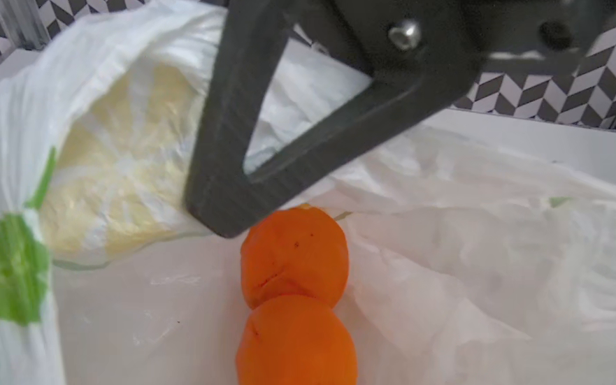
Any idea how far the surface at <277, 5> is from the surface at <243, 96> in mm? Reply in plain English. Measured in 3D, the distance from the surface at <277, 5> to the surface at <243, 96> is 17 mm.
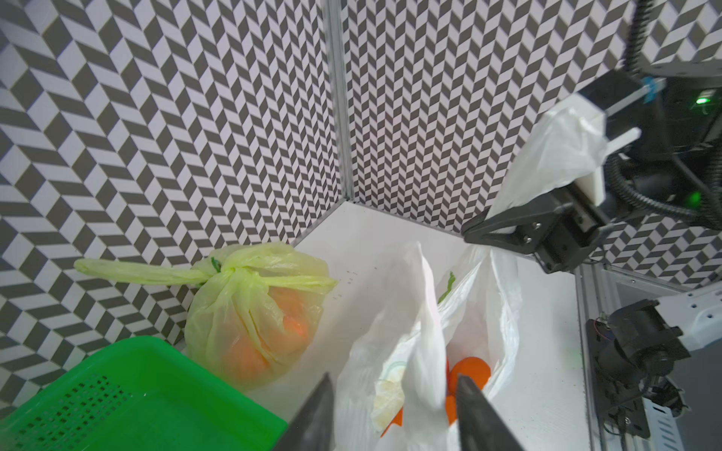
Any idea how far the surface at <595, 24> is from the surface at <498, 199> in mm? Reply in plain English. Measured in 3D, the distance from the surface at <595, 24> to the surface at <498, 199> is 445 mm.
